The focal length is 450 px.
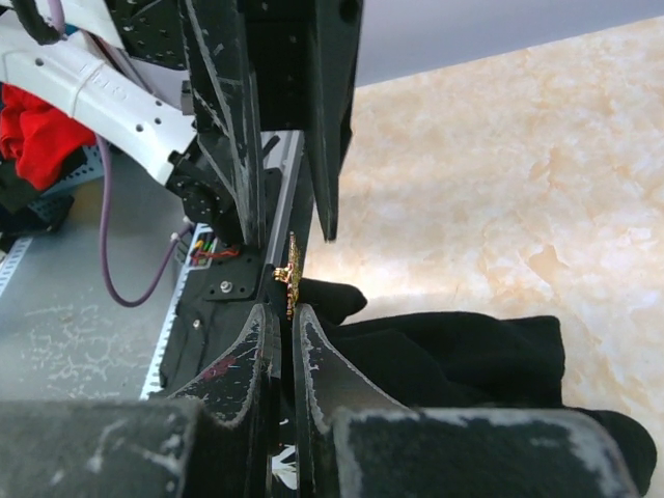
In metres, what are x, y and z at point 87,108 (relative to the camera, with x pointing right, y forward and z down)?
(-0.232, 0.409, -0.134)

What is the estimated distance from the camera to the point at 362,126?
0.61 metres

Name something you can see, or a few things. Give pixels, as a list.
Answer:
- brooch (286, 274)

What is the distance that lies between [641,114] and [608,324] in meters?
0.24

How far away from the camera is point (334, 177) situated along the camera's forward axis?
15.9 cm

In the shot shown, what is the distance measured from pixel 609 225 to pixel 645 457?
201 millimetres

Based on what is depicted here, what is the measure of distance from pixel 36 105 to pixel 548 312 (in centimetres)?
69.0

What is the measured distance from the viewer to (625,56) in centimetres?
53.0

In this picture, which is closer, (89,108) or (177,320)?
(89,108)

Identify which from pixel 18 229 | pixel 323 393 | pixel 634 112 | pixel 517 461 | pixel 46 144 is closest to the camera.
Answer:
pixel 517 461

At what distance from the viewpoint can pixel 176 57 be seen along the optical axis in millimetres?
289

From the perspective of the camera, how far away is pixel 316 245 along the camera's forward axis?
1.710 ft

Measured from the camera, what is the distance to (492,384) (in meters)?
0.35

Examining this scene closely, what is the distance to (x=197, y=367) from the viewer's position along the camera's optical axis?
46.9 centimetres

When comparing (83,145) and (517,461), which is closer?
(517,461)

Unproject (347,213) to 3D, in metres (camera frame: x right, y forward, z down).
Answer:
(0.017, 0.534, -0.042)

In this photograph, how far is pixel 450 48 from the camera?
2.179ft

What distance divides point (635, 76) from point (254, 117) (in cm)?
52.2
